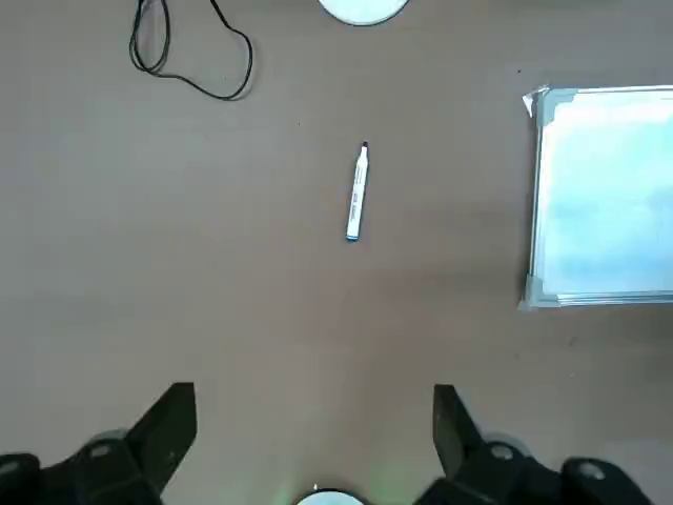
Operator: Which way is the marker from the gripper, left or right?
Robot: Right, no doubt.
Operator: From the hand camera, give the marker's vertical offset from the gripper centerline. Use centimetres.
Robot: Just 8.5 cm up.
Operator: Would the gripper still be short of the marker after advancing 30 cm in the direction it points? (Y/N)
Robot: Y
